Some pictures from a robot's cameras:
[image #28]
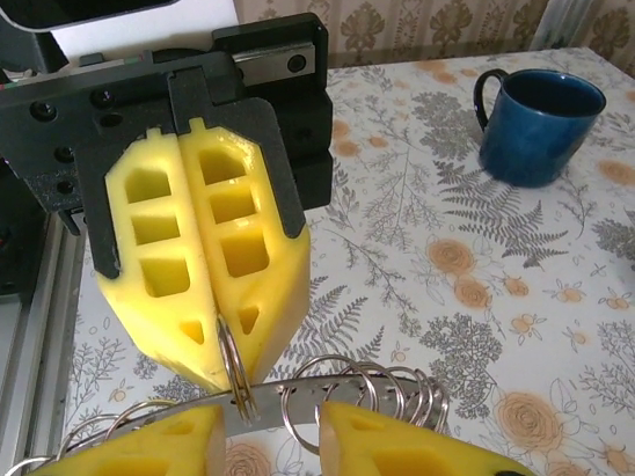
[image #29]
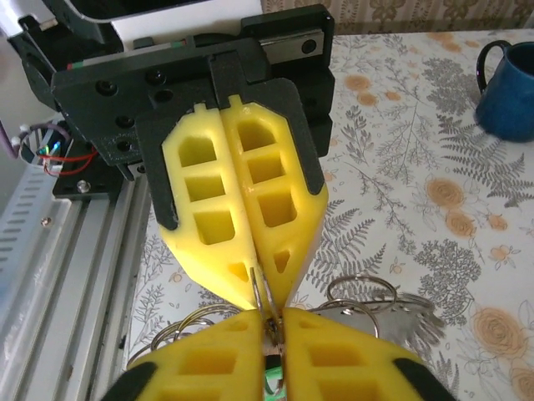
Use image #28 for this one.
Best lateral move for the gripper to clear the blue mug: left.
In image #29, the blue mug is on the right.
